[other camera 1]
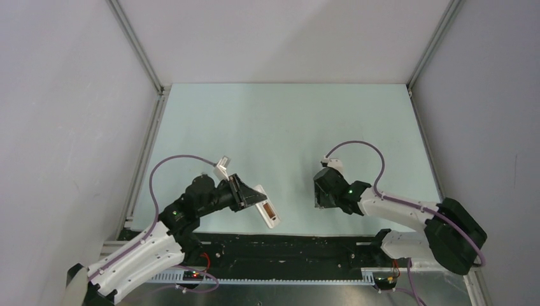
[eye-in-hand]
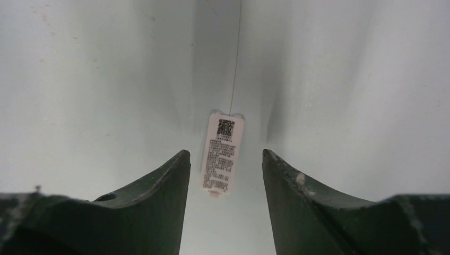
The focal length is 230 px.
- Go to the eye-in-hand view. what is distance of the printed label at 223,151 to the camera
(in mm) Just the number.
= 162
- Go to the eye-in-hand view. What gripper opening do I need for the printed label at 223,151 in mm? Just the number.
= 25
